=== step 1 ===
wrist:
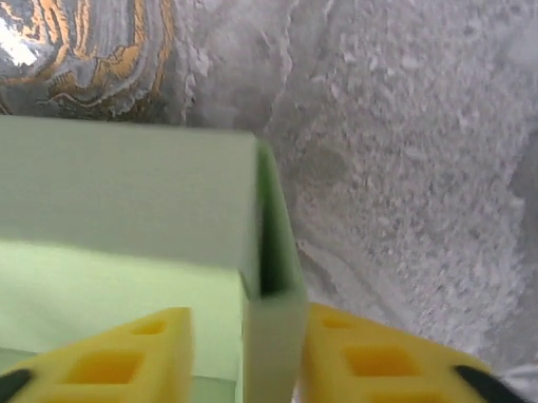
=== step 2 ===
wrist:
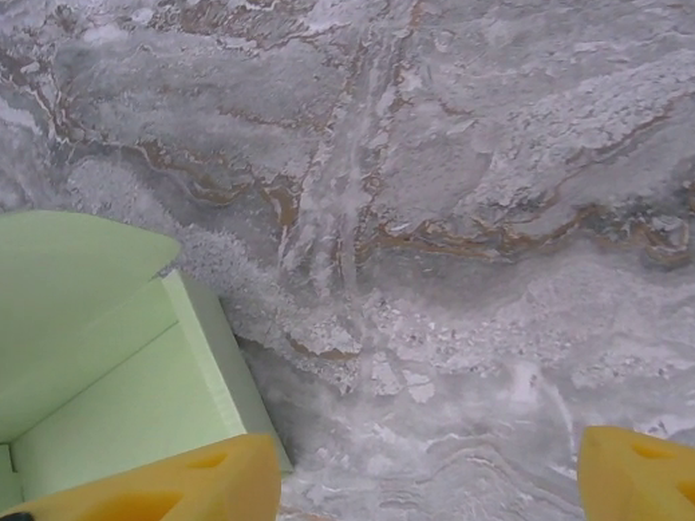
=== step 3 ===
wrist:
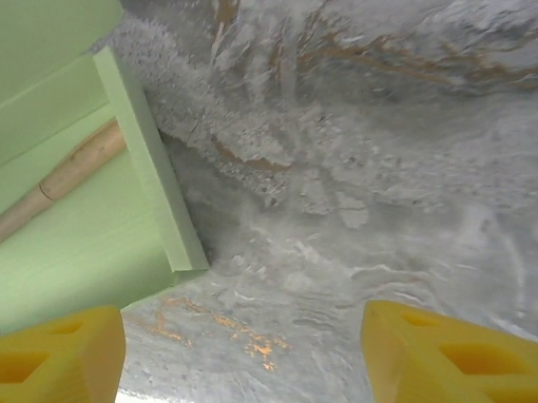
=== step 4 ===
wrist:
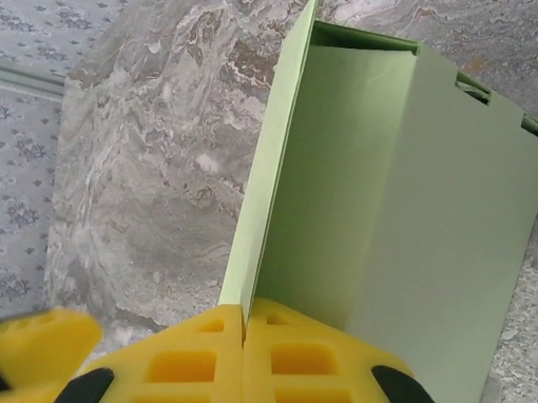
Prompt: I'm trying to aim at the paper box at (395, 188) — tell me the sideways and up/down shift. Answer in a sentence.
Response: Adjust 3.3 cm to the right and 3.0 cm up.

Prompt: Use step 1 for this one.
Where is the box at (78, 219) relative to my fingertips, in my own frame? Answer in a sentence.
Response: Go 2.8 cm to the left, 3.4 cm up and 1.0 cm back.

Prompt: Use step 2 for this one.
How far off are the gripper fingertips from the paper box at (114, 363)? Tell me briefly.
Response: My estimate: 24.7 cm.

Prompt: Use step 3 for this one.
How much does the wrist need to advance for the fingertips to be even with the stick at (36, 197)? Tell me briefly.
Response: Something like 11.5 cm.

